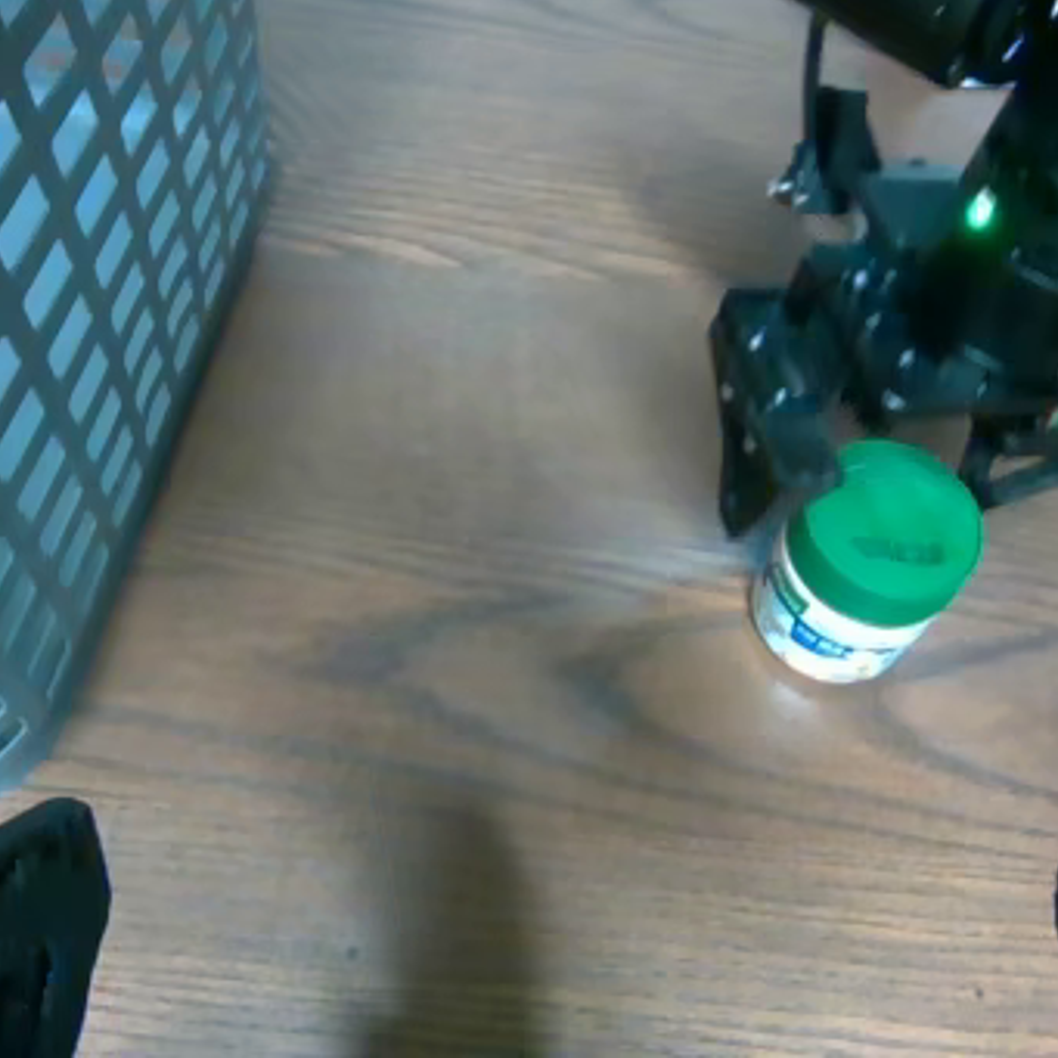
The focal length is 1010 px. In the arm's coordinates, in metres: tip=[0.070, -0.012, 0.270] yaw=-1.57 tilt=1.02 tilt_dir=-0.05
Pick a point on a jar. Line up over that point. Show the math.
Jar: at (873, 556)
Where the gripper would land: (497, 1054)
Offset right in the picture ~ 0.115 m
Offset up in the picture ~ 0.142 m
Picture right, in the arm's axes = (cos(yaw), sin(yaw)) = (cos(-1.57), sin(-1.57)) = (0.001, -1.000)
Picture up, in the arm's axes = (-sin(yaw), cos(yaw)) = (1.000, 0.001)
Move = offset right * picture right + offset up * picture up = 0.115 * (0.001, -1.000) + 0.142 * (1.000, 0.001) = (0.142, -0.115) m
Goal = tip + move = (0.070, -0.012) + (0.142, -0.115) = (0.212, -0.127) m
Distance to move = sqrt(0.142**2 + (-0.115)**2) = 0.183 m
Lined up to begin with (within 0.02 m)? 0.183 >= 0.02, so no
